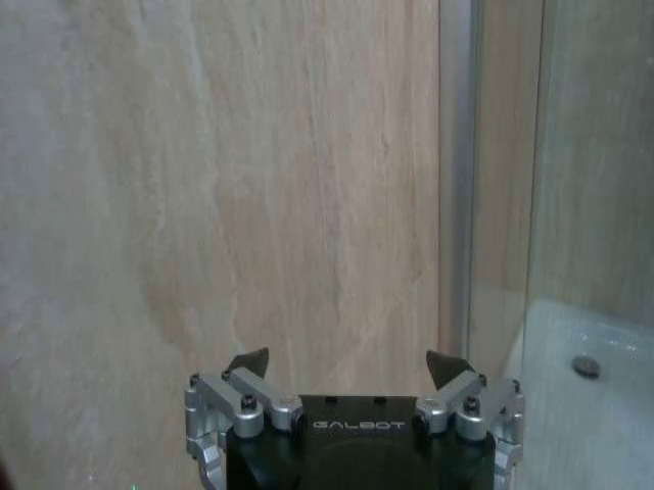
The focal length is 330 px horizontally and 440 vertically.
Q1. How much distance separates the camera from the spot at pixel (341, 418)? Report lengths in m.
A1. 0.13

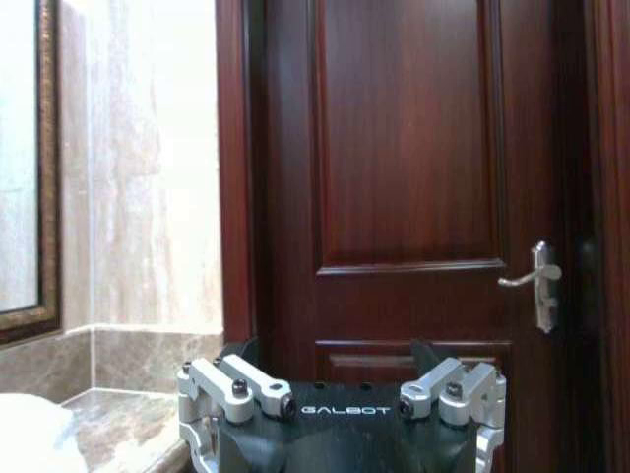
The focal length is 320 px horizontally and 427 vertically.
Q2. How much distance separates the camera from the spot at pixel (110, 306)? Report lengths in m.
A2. 0.78

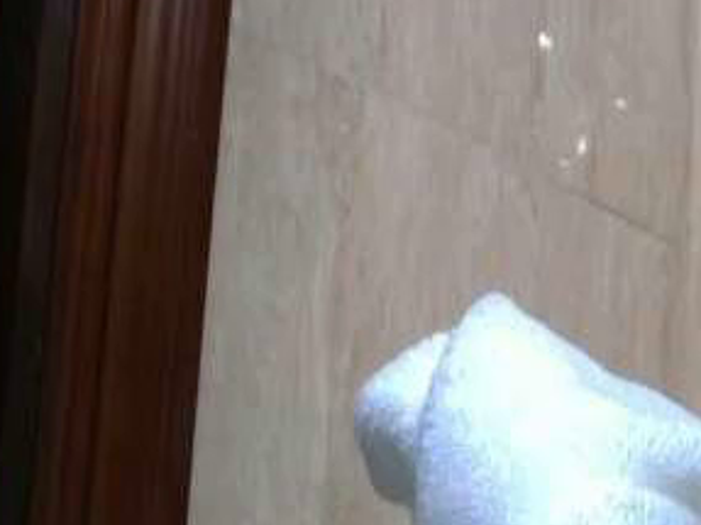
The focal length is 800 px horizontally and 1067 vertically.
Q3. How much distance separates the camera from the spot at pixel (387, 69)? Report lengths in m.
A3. 0.49

